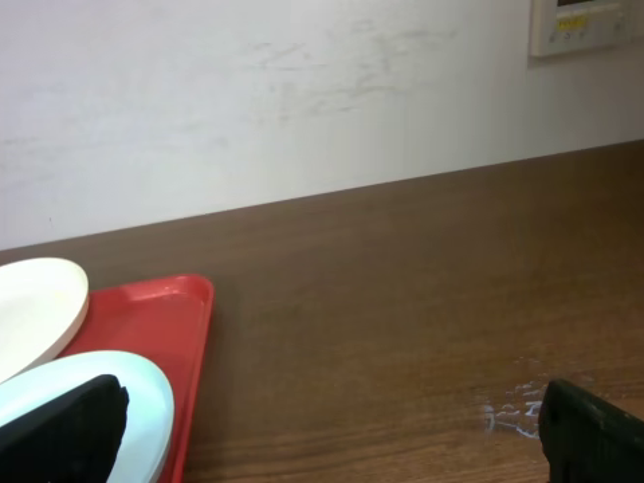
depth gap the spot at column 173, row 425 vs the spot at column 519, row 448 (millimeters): 53
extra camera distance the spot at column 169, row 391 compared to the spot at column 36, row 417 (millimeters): 243
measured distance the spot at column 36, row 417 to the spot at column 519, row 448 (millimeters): 265
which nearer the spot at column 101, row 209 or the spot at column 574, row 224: spot at column 574, row 224
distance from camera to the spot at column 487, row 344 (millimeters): 331
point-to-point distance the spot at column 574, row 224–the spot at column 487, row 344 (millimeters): 214
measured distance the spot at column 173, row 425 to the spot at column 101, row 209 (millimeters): 407
